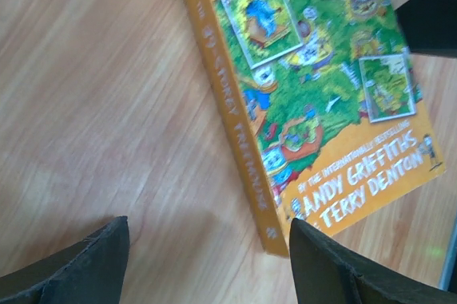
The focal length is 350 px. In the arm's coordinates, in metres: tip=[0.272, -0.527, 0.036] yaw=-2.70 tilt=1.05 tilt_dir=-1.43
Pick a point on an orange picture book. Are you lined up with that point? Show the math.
Orange picture book: at (307, 62)
Spot straight below the gripper: (188, 224)
Gap right in the image ≈ 0.055 m
Gap up in the image ≈ 0.084 m
Image right, in the arm's axes = (cos(yaw), sin(yaw)) = (cos(-2.70), sin(-2.70)) = (-0.904, -0.427)
Image up, in the arm's axes = (-sin(yaw), cos(yaw)) = (0.427, -0.904)
Move = gap right × image right + gap up × image up = 0.055 × (-0.904, -0.427) + 0.084 × (0.427, -0.904) = (-0.014, -0.099) m
Goal = tip + move = (0.272, -0.527) + (-0.014, -0.099) = (0.258, -0.626) m
Length of the move = √((-0.014)² + (-0.099)²) = 0.100 m
Lined up (within 0.02 m)? 0.100 ≥ 0.02, so no
